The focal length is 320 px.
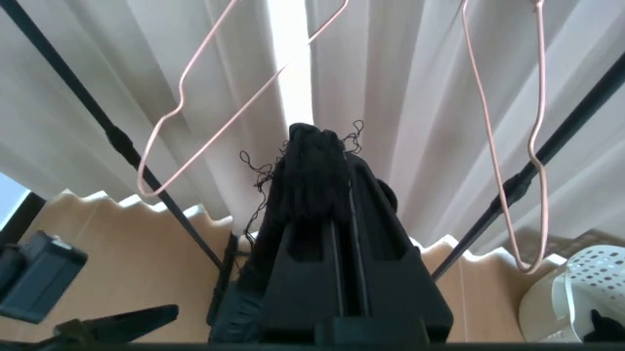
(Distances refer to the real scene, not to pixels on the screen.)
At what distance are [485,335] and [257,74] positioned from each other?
117.4 centimetres

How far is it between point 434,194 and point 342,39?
0.572m

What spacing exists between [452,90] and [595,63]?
0.234 m

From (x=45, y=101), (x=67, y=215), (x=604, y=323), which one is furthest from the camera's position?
(x=67, y=215)

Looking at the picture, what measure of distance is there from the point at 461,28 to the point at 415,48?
0.081 meters

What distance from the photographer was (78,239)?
56.70 inches

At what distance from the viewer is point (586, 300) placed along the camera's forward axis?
1.124 m

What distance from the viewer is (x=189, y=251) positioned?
1.378 m

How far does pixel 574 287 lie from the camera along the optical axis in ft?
3.687

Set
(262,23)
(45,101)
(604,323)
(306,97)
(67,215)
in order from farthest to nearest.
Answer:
(67,215)
(604,323)
(45,101)
(306,97)
(262,23)

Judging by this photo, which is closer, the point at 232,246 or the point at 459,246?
the point at 459,246

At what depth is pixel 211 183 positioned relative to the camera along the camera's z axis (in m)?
1.123

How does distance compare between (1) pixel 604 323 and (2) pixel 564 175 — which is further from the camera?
(1) pixel 604 323

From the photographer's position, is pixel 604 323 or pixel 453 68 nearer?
pixel 453 68

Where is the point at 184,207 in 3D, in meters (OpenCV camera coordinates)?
(-0.553, 0.130, 1.356)

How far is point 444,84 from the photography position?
0.641 metres

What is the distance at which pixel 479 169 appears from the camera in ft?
2.598

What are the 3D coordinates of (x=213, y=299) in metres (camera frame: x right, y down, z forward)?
(-0.390, 0.483, 1.236)

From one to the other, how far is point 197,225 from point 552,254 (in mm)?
1405

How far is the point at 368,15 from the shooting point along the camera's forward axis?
0.546 meters

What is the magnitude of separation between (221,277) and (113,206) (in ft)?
2.317

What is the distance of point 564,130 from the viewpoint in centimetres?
38.8

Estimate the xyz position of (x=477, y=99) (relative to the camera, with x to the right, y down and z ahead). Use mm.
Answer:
(335, -158, 641)
